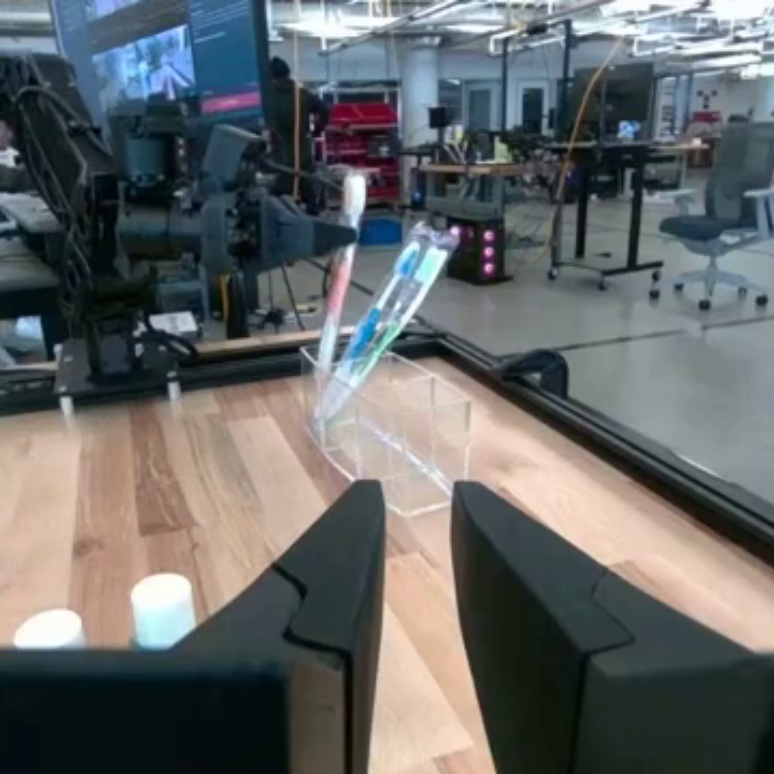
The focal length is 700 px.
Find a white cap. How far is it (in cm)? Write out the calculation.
Location: (162, 594)
Edges: (134, 611), (194, 611)
Apparent span = 194 - 134 = 60 px
True span: about 2.2 cm
Distance from the camera = focal length * true span / apparent span = 700 * 2.2 / 60 = 25.7 cm
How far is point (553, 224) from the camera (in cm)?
506.3
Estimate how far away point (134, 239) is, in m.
0.594
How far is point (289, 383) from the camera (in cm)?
76.2
